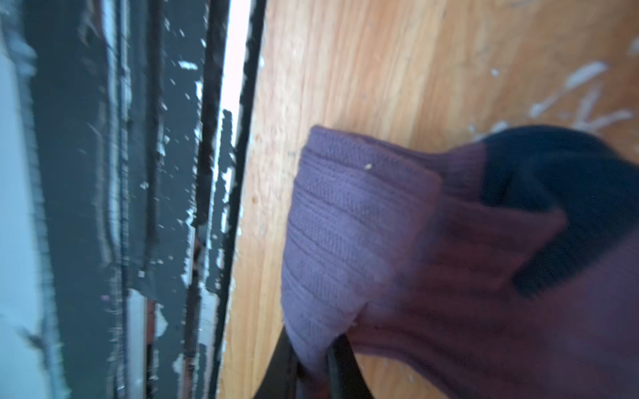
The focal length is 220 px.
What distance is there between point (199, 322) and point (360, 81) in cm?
14.9

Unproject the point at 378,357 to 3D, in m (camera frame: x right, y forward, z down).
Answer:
(0.033, 0.111, 0.076)

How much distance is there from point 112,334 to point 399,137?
205mm

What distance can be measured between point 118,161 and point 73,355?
14.7 cm

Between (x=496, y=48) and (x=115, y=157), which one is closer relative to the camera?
(x=496, y=48)

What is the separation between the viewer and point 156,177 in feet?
0.381

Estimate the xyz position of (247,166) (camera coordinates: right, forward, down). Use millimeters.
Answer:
(-30, 102, -12)

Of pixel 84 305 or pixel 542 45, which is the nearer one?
pixel 542 45

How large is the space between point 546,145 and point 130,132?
0.173 meters

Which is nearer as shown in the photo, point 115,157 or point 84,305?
point 115,157

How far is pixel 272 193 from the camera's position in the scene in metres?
0.102

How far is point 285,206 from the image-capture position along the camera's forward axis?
0.103 meters

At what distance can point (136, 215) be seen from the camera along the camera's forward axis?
0.123m

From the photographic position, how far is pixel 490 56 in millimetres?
77

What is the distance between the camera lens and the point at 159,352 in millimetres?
145

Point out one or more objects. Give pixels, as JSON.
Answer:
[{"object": "ribbed purple sock", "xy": [345, 224]}]

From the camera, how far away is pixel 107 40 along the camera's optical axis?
102mm

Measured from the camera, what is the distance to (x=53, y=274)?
14.3 centimetres
